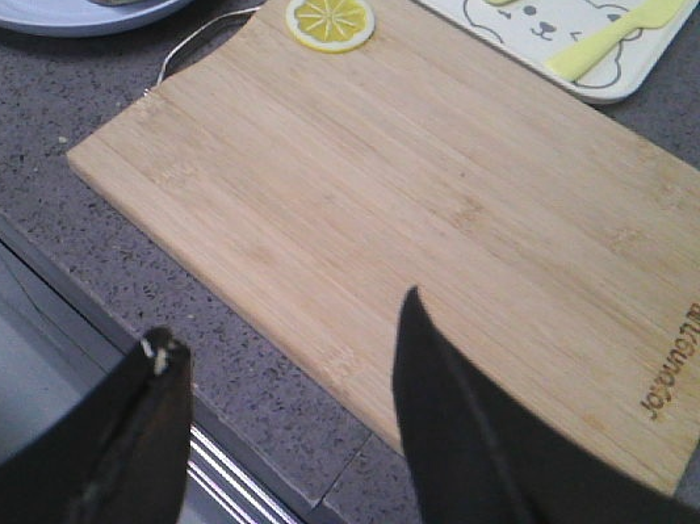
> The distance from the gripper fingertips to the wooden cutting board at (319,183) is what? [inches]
Roughly 9.6 inches.
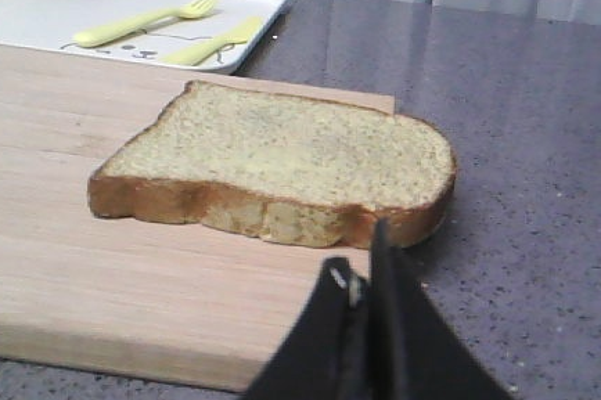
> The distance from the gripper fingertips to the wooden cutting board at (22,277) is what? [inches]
Roughly 6.5 inches.
